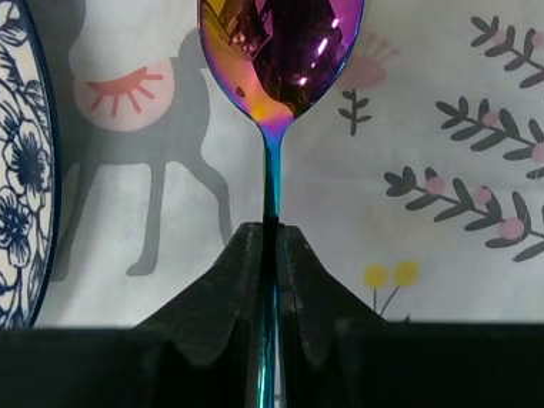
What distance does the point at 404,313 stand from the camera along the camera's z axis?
0.172 metres

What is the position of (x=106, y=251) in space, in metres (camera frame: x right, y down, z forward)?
(-0.048, 0.014, 0.164)

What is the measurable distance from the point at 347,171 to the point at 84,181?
7.4cm

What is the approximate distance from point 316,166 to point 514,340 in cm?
12.6

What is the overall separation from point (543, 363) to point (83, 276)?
0.495 ft

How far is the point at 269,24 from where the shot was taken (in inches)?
4.66

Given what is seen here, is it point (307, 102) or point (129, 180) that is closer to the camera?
point (307, 102)

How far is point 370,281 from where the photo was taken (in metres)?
0.169

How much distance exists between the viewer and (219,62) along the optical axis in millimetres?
125

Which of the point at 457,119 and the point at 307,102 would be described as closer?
the point at 307,102

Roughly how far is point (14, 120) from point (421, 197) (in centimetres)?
11.2

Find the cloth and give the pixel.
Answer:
(460, 288)

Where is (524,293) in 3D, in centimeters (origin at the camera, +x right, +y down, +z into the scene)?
(7.6, 2.7, 17.1)

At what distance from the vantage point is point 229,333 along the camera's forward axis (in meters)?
0.078

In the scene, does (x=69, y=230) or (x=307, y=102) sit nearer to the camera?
(x=307, y=102)

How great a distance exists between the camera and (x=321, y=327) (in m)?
0.081

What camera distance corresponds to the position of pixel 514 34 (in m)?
0.149

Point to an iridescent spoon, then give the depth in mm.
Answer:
(281, 10), 117 mm

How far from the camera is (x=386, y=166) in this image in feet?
0.521
